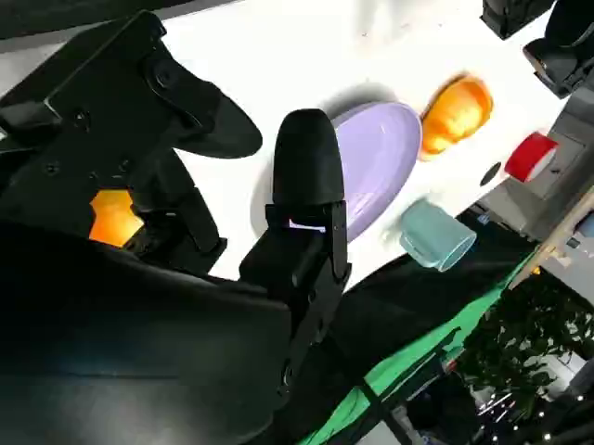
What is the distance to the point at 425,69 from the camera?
0.35 m

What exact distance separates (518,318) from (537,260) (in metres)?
1.66

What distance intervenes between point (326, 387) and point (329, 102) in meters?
0.75

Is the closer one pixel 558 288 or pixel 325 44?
pixel 325 44

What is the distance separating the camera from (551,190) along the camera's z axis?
189.4cm

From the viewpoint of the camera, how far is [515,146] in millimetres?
676

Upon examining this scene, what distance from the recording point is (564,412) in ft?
12.22

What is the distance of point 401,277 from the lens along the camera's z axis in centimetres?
100.1

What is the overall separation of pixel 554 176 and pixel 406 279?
145.4 cm

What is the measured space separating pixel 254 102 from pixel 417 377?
4.089ft

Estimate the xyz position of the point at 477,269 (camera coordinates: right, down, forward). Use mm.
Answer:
(514, 123, 1030)

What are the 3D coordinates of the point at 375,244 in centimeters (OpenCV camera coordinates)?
(12.5, 2.9, 58.0)

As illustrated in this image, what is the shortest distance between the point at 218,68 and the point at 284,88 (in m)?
0.06

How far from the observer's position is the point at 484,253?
1055 millimetres

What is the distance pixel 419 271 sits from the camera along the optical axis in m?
1.01

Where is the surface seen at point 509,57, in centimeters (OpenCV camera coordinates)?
(26.0, -20.8, 44.1)

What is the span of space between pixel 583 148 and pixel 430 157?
198.0 cm

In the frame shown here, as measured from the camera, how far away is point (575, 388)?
3.55 m

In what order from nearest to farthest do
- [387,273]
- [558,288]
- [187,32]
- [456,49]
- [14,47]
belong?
[14,47], [187,32], [456,49], [387,273], [558,288]

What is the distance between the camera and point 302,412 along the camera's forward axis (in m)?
0.86

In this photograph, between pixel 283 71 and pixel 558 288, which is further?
pixel 558 288

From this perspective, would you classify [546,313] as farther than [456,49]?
Yes

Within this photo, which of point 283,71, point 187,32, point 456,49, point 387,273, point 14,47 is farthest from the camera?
point 387,273
